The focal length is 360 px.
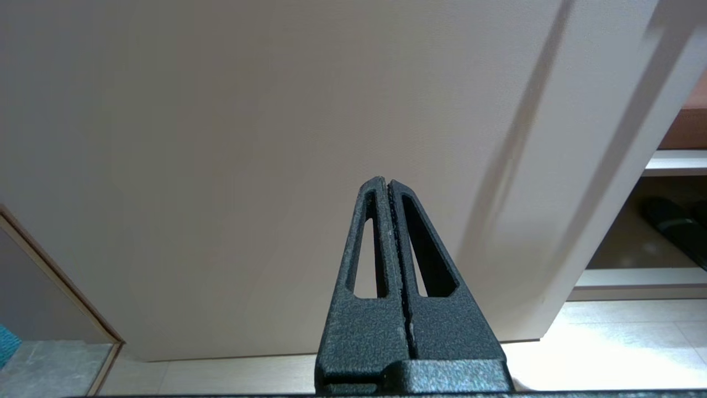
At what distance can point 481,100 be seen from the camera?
0.441m

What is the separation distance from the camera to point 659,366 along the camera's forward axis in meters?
0.789

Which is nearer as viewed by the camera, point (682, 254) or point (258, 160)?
point (258, 160)

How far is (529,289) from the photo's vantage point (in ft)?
2.291

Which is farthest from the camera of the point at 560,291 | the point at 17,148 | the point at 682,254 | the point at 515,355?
the point at 682,254

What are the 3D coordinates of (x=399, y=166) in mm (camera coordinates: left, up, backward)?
(-62, 53, -500)

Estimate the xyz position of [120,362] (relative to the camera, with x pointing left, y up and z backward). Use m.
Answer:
(0.537, -0.364, -0.825)

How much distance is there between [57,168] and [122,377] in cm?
55.6

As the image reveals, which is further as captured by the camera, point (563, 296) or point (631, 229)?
point (631, 229)

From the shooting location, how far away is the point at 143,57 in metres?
0.394

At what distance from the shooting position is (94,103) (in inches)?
16.75

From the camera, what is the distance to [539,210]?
564 mm

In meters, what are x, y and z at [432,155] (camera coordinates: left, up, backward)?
(-0.107, 0.067, -0.489)

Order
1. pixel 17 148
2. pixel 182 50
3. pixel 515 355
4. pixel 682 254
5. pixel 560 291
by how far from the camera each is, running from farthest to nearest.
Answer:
pixel 682 254 → pixel 515 355 → pixel 560 291 → pixel 17 148 → pixel 182 50

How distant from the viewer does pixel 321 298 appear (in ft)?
2.244

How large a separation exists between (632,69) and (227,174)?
0.522 meters

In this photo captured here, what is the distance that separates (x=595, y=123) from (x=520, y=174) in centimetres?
11.1

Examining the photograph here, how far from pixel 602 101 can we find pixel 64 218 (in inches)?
30.18

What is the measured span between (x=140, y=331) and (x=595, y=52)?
2.959 feet

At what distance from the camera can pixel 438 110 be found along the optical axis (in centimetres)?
44.8

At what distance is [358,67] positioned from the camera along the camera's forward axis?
0.410 meters

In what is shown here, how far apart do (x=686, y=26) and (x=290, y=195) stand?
510 millimetres

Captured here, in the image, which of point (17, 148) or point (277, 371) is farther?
point (277, 371)
